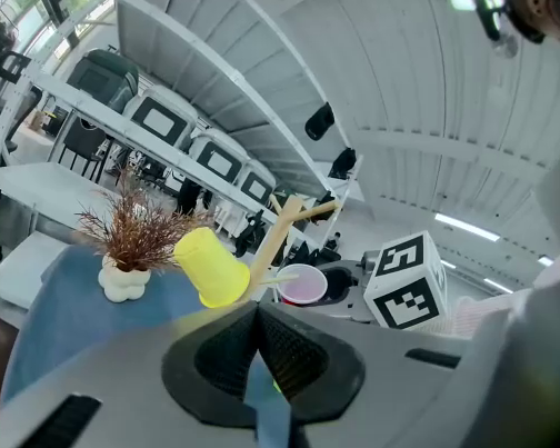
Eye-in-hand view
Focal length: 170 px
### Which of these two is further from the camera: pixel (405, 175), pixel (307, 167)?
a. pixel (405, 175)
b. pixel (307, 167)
a

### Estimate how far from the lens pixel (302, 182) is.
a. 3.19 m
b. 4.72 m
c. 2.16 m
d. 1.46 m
d

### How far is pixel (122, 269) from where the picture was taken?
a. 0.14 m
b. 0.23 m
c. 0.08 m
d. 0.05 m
b

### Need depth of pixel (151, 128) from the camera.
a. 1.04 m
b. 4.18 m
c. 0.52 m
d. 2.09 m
c

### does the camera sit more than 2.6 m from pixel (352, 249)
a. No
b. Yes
b

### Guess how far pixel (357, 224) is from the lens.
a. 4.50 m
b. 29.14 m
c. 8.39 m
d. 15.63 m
a

